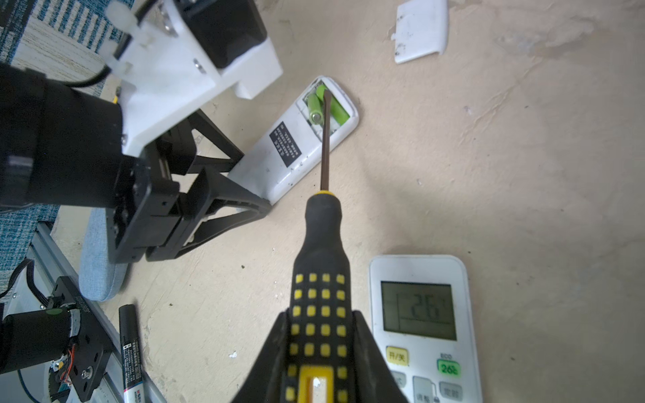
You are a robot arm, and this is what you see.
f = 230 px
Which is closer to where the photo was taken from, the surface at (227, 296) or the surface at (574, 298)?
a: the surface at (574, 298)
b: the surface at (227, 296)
a
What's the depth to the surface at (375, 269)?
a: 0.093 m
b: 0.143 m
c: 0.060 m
b
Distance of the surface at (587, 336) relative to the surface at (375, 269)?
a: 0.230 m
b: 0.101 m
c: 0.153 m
b
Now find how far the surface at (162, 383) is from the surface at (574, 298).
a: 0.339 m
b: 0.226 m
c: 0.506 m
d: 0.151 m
a
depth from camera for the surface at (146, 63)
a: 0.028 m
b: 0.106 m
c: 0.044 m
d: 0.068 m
b
